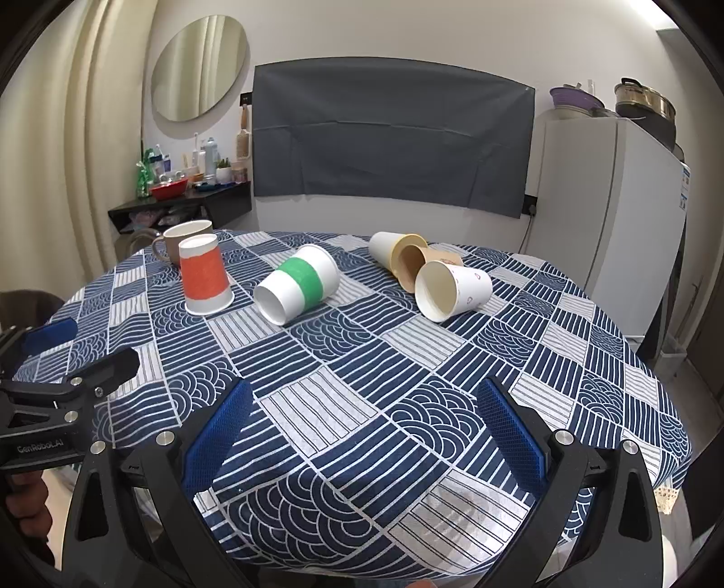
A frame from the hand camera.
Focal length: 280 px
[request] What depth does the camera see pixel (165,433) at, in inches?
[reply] Approximately 2.5 in.
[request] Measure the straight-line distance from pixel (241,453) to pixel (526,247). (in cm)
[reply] It comes to 128.1 cm.
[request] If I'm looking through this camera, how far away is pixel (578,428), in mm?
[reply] It's 188 mm away.
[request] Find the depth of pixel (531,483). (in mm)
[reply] About 58 mm from the camera.
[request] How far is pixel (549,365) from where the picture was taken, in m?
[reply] I'd say 0.270 m.
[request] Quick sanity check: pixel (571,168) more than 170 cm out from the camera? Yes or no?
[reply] No
